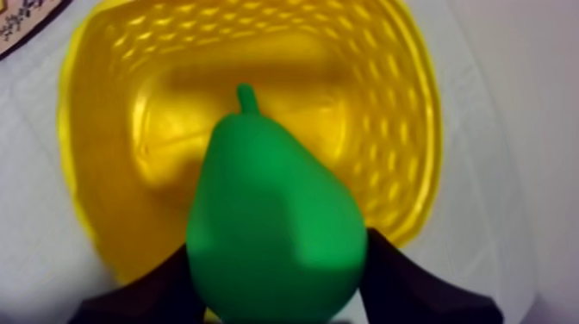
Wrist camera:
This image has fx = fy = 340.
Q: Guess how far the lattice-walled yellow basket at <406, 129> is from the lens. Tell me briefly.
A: About 22.9 cm.
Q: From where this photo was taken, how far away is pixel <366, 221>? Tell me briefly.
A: It's about 23.8 cm away.
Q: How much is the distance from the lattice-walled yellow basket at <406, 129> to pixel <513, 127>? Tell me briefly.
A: ~24.5 cm
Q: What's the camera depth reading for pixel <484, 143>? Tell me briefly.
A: Depth: 36.1 cm.
